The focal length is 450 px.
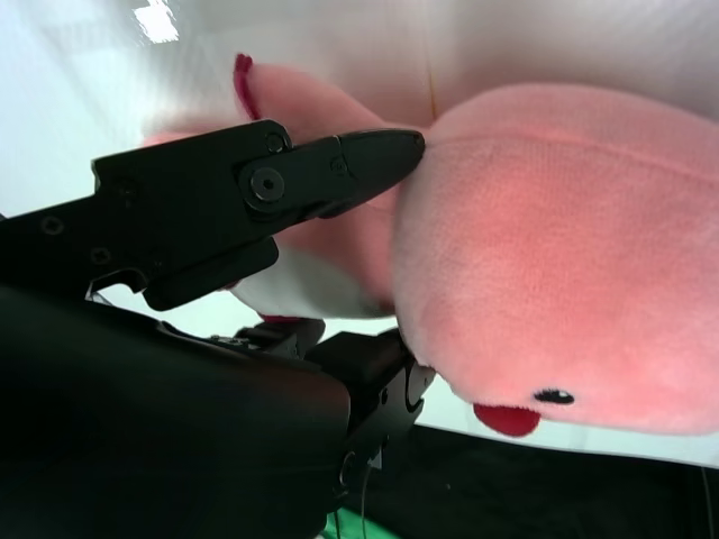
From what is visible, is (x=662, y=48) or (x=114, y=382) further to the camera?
(x=662, y=48)

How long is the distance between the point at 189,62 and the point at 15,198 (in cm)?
21.4

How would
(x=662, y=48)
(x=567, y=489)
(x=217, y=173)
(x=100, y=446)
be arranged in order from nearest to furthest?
(x=100, y=446) → (x=217, y=173) → (x=662, y=48) → (x=567, y=489)

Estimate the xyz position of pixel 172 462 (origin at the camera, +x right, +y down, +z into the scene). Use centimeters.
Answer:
(-2.6, 2.6, 6.0)

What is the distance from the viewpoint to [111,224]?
0.067m

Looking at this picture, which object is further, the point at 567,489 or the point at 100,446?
the point at 567,489

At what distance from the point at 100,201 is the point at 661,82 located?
0.495ft

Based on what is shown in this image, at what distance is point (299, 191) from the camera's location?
86mm

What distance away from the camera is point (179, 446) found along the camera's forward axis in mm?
61

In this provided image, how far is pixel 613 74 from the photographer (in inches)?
5.21

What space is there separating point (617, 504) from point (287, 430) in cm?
78.3

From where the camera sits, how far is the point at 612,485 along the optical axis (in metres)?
0.688

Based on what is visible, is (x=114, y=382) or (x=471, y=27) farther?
(x=471, y=27)

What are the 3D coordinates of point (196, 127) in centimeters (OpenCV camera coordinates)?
(-7.6, -6.7, 20.2)

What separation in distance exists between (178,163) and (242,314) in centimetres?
27.8

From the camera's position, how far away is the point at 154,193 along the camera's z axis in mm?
71

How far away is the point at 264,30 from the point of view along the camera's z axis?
0.510 ft

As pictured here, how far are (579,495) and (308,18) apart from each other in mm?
780

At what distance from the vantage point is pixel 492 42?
0.446 feet

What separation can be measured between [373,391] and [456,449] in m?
0.723

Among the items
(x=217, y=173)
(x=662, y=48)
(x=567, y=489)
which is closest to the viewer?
(x=217, y=173)

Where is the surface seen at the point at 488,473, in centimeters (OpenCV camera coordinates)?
(20.6, 33.0, 72.4)

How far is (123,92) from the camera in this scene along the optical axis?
0.197 metres
